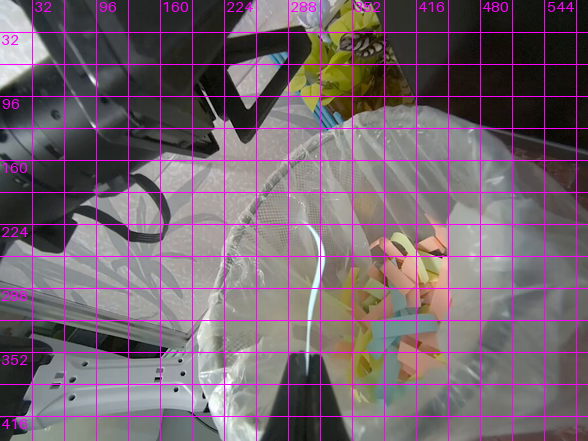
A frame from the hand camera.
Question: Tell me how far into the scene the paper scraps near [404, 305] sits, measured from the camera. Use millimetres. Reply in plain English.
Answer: The distance between the camera and the paper scraps near [404, 305] comes out to 299 millimetres.

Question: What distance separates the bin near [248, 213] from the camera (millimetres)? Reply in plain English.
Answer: Measured from the camera, the bin near [248, 213] is 274 millimetres away.

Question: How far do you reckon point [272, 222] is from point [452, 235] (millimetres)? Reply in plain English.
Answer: Straight-line distance, point [272, 222] to point [452, 235]: 189 millimetres.

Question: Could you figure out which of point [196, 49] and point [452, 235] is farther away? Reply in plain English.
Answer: As for point [196, 49] and point [452, 235], the farther away is point [452, 235].

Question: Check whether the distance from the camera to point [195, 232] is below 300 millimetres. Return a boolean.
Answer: false

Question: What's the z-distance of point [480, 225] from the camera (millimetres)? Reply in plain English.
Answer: Point [480, 225] is at a depth of 113 millimetres.

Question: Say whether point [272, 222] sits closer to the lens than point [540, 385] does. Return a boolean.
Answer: false

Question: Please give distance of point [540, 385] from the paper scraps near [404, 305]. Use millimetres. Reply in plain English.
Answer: The Euclidean distance from point [540, 385] to the paper scraps near [404, 305] measures 221 millimetres.

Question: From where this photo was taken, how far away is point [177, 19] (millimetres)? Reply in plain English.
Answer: Point [177, 19] sits 70 millimetres from the camera.

